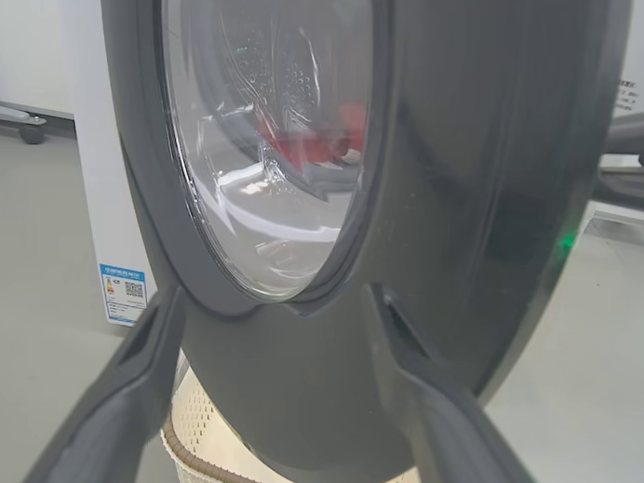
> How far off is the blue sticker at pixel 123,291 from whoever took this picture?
0.596 m.
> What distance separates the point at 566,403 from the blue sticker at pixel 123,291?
0.711 m.
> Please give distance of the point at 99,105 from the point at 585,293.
1.019 m.
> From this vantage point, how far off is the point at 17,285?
0.619 m.
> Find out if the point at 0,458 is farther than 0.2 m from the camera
Yes.
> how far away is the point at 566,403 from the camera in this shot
0.771 m.
